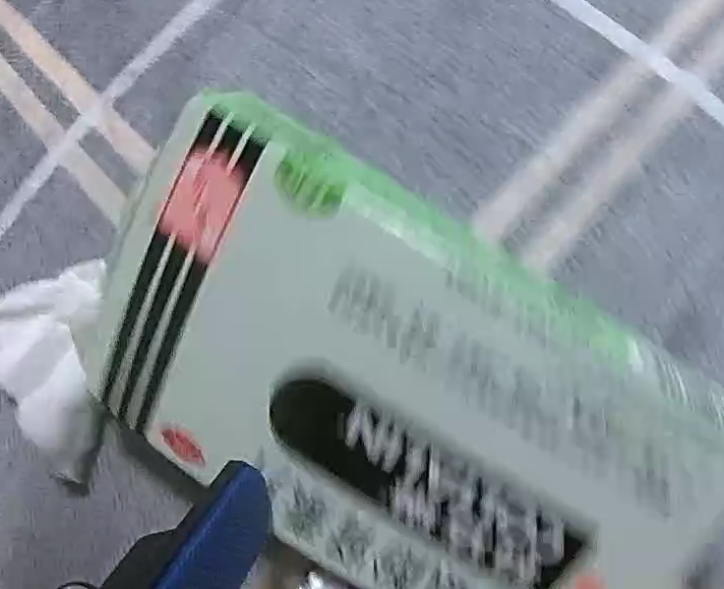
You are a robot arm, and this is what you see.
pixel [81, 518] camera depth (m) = 0.149
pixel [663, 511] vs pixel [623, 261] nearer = pixel [663, 511]
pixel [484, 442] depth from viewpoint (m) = 0.108
